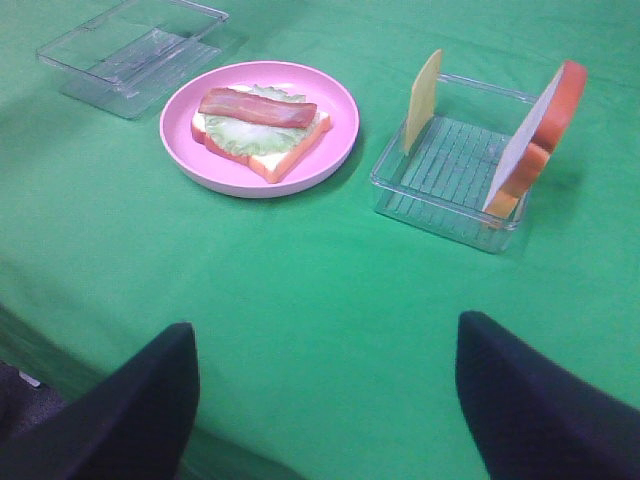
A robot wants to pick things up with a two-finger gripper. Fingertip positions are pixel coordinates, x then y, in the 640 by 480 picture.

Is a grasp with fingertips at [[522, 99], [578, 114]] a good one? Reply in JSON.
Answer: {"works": false, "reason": "misses"}

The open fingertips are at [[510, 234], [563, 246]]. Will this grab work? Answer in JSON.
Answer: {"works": false, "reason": "misses"}

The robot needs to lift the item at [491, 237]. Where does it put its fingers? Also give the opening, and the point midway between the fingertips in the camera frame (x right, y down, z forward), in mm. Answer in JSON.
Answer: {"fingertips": [[529, 117], [579, 126]], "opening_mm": 38, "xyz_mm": [189, -81, 407]}

